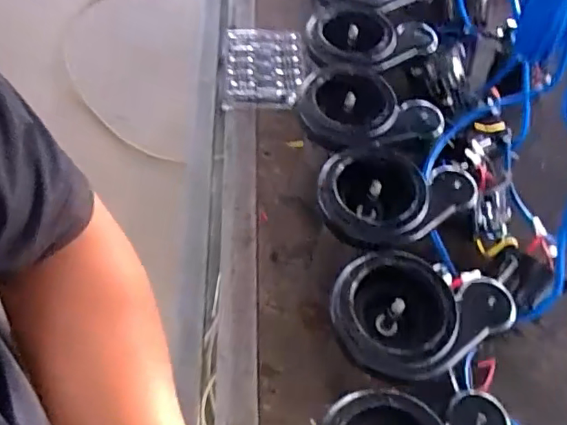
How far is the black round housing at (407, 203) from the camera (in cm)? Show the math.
Endpoints: (316, 195), (476, 195)
Real size ≈ 17.5 cm
Apparent size = 476 - 316 = 160 px
Focal length ≈ 540 px
Distance = focal length * real size / apparent size = 540 * 17.5 / 160 = 59.1 cm
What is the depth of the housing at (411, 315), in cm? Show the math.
Endpoints: (330, 315), (516, 315)
Real size ≈ 18.0 cm
Apparent size = 516 - 330 = 186 px
Distance = focal length * real size / apparent size = 540 * 18.0 / 186 = 52.3 cm
